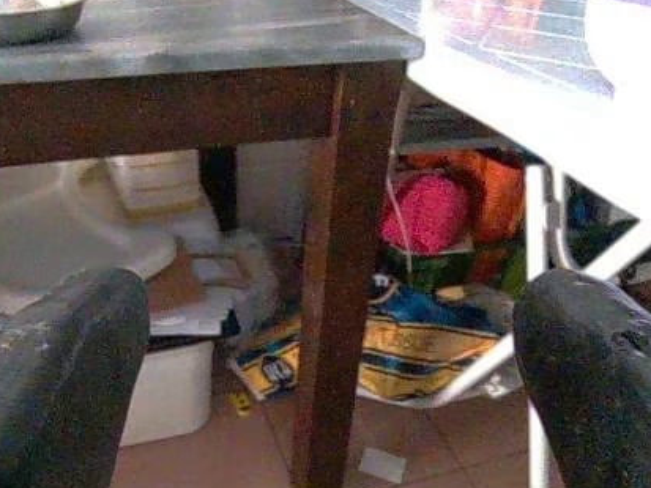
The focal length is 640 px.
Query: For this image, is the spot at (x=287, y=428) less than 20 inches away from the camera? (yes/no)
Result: No
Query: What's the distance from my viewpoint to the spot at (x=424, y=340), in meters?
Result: 0.954 meters
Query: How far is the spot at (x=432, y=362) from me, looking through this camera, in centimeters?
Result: 94.8 centimeters
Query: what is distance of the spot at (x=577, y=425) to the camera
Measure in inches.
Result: 3.2 inches
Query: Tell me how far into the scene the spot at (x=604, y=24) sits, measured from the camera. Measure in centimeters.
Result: 41.4 centimeters
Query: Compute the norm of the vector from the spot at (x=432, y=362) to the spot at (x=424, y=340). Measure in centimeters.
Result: 3.4 centimeters
